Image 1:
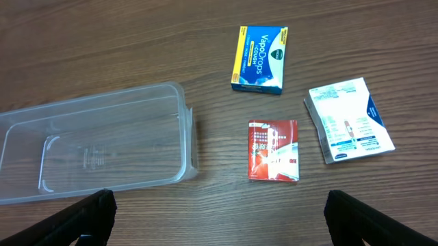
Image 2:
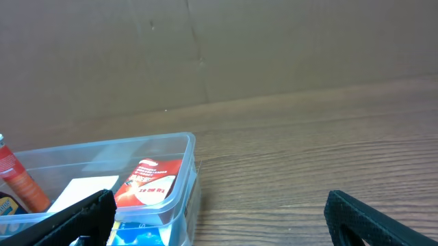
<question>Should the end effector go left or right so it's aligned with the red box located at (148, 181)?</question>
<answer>left</answer>
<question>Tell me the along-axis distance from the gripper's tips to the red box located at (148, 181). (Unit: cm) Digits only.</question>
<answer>15.5</answer>
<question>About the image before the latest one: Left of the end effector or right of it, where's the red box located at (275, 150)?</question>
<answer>right</answer>
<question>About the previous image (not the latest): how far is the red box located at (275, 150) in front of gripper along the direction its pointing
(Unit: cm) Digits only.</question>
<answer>19.9</answer>
